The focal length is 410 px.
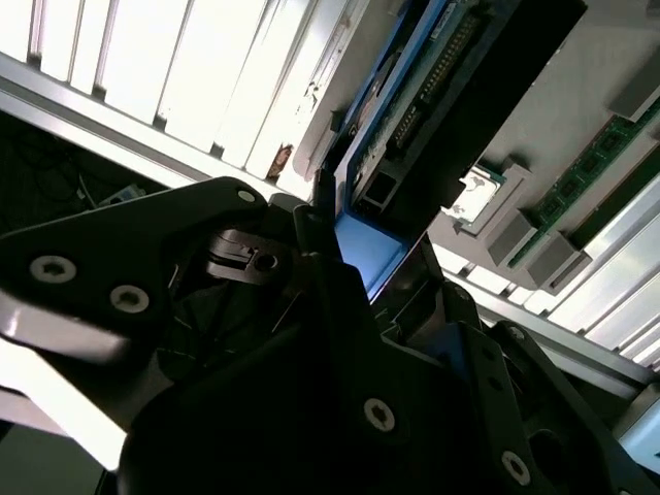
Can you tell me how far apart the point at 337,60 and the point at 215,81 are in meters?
0.076

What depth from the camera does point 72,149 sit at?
1149 millimetres

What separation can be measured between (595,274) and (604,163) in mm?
112

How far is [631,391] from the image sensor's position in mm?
363

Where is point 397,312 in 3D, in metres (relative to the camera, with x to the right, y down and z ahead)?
(0.022, 0.022, 0.131)

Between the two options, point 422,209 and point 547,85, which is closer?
point 422,209

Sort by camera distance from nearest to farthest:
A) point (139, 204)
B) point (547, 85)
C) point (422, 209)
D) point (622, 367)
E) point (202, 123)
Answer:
point (139, 204) < point (422, 209) < point (547, 85) < point (202, 123) < point (622, 367)

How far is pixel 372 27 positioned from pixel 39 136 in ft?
4.095

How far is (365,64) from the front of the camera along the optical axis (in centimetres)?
23.6

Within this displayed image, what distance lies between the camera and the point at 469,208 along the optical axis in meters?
0.261

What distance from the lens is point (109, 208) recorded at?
8.3 cm

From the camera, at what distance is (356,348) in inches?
3.01

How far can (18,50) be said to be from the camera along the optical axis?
0.798ft

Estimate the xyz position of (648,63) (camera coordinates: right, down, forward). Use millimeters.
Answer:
(176, -101, 223)

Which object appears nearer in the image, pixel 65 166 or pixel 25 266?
pixel 25 266

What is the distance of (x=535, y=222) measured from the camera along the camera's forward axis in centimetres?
26.2

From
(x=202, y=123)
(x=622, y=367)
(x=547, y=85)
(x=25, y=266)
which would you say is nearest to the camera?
(x=25, y=266)

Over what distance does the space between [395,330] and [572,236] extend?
0.705ft

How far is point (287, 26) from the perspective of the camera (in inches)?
9.08

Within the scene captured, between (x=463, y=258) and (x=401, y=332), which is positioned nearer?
(x=401, y=332)

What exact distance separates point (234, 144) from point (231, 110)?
2.2 centimetres

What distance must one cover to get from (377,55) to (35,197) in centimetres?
135.5

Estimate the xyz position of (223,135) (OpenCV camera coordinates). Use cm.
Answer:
(-6.9, -7.2, 26.6)
